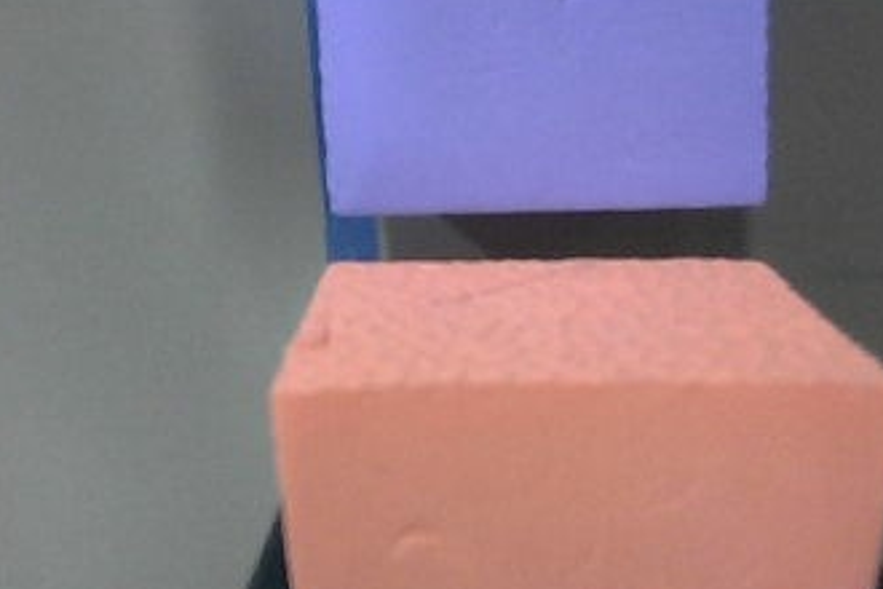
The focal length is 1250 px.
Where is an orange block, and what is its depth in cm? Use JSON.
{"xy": [587, 491], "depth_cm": 11.9}
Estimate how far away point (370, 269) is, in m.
0.158
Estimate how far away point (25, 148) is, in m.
0.235
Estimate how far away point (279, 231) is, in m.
0.236
